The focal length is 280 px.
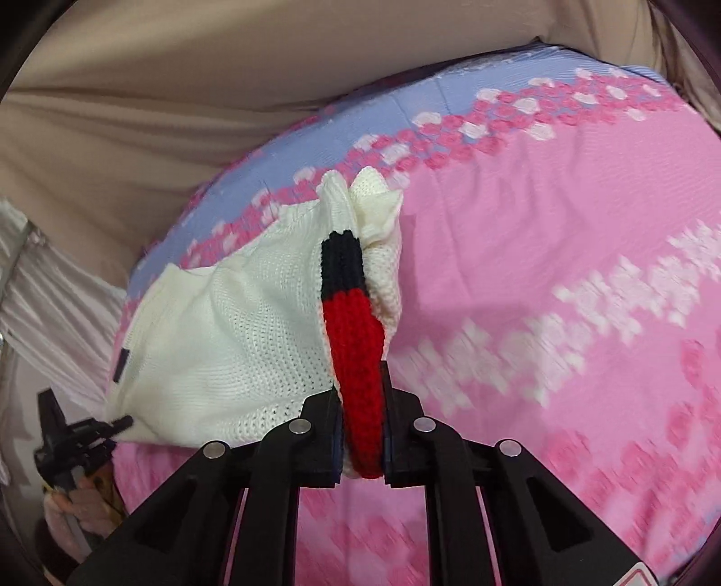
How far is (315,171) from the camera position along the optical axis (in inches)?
14.68

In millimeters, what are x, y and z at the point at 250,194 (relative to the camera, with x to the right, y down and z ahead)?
(-192, -182, 439)

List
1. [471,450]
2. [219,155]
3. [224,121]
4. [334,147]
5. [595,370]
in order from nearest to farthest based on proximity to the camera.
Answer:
[471,450] < [595,370] < [334,147] < [224,121] < [219,155]

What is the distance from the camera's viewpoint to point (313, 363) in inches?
5.82

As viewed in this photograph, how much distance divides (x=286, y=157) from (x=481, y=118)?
13.01 inches

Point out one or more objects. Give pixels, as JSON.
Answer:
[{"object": "garment", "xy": [235, 334]}, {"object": "pleated white cloth", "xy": [54, 298]}, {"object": "band", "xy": [356, 356]}]

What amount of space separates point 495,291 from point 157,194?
80.7 centimetres

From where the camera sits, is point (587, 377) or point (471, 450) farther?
point (587, 377)

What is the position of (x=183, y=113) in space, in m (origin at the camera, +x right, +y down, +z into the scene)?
(-0.374, -0.393, 0.405)

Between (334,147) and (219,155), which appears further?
(219,155)

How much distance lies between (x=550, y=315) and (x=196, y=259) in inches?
20.44

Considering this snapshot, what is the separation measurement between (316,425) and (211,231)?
1.595 ft

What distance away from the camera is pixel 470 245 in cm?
21.8

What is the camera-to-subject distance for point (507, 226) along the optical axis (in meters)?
0.209

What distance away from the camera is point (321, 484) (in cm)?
6.4

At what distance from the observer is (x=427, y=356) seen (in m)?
0.198

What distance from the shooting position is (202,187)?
0.619 metres

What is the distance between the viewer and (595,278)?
15.6cm
